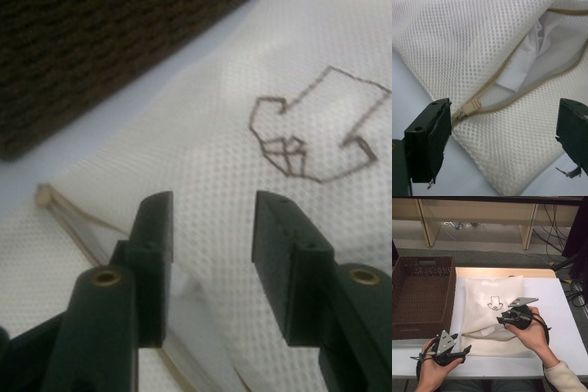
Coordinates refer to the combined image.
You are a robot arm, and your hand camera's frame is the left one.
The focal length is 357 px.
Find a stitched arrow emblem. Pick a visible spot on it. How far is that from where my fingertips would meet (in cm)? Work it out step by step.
Where the fingertips would meet: at (210, 216), depth ≈ 11.2 cm
Stitched arrow emblem: at (314, 134), depth ≈ 16.1 cm
Ahead = object depth - fingertip depth = 16.1 - 11.2 = 4.9 cm
Right of the fingertips ≈ 5.1 cm
Down from the fingertips ≈ -3.4 cm
Distance = √(ahead² + right² + down²) = √(4.9² + 5.1² + (-3.4)²) = 7.8 cm
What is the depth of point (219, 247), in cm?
14.8
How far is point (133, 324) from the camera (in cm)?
6.0
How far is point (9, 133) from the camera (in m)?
0.27
